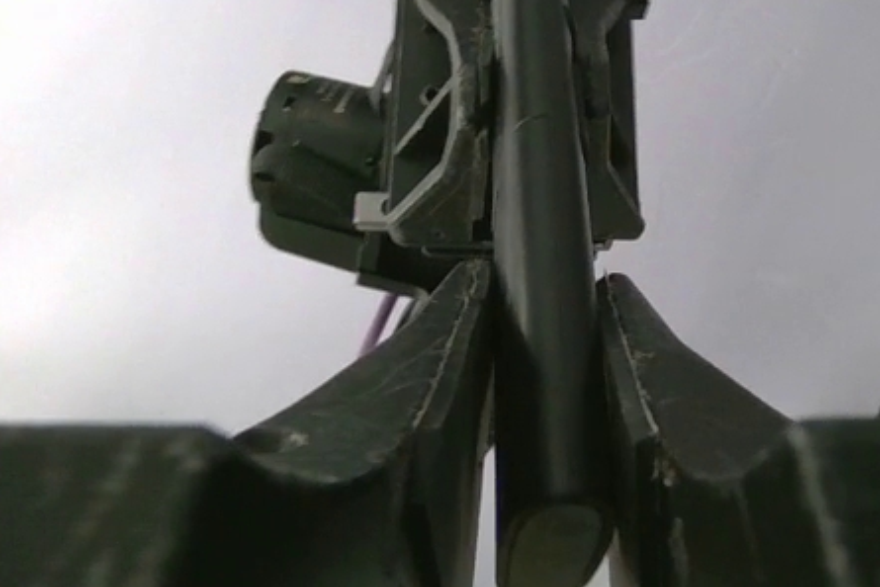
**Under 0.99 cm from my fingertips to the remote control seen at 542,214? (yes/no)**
No

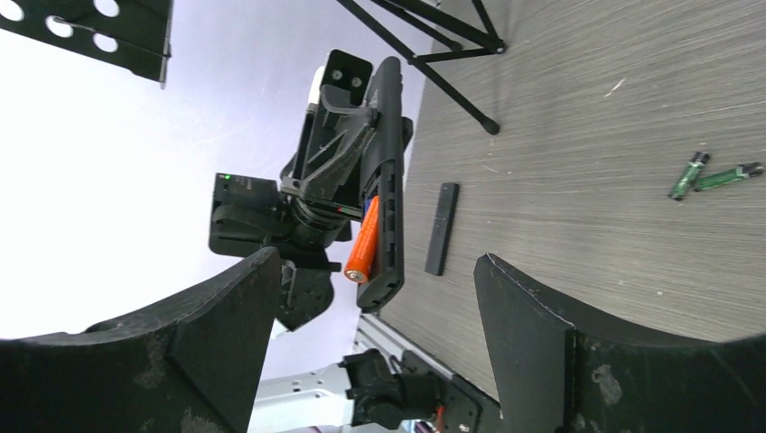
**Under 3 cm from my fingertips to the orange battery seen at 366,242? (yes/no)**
Yes

